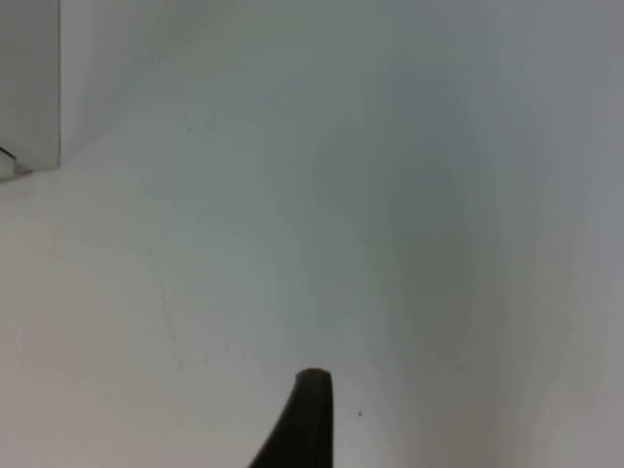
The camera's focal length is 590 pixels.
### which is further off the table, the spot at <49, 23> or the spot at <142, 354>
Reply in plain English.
It's the spot at <49, 23>.

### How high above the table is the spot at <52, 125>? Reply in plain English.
Its height is 1.6cm.

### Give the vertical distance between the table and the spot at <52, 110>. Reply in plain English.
Its height is 1.7cm.

